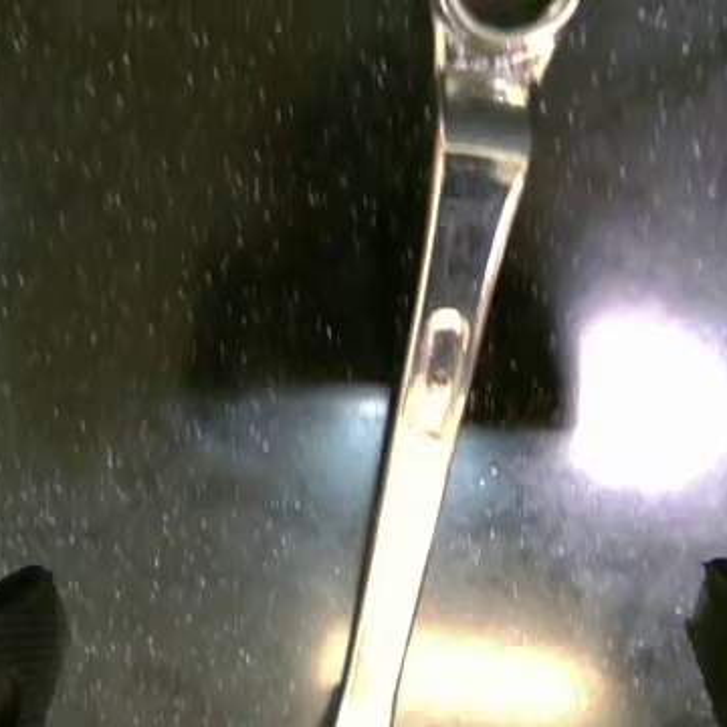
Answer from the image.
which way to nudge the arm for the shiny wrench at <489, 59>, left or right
Confirmed: right.
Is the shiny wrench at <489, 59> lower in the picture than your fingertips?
No.
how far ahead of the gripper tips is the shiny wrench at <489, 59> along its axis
Around 2 inches to go.
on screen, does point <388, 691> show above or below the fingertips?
Point <388, 691> appears below the fingertips in the 2D image.
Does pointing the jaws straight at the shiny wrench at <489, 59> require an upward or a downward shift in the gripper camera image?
I'd say up.
